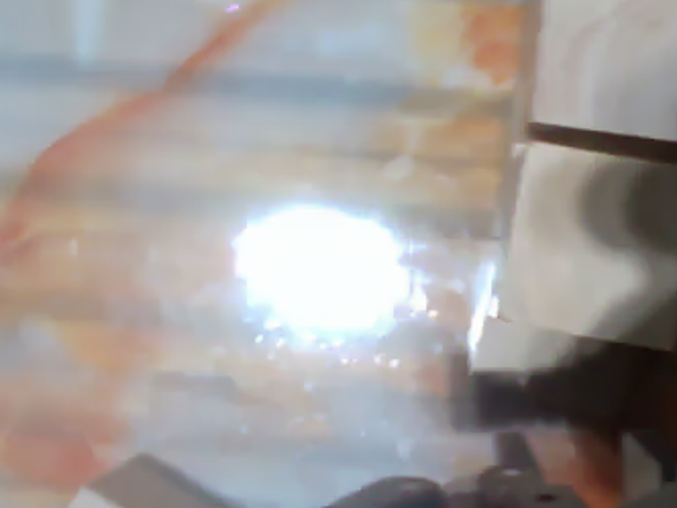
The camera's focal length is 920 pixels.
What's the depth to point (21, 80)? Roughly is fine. Approx. 37cm
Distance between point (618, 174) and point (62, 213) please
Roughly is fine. Approx. 22cm
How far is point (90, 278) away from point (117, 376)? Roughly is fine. Approx. 4cm
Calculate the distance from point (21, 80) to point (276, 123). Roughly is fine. Approx. 10cm
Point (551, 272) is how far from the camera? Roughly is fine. Approx. 25cm
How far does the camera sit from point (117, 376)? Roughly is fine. Approx. 36cm
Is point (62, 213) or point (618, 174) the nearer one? Point (618, 174)
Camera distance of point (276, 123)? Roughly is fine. Approx. 35cm
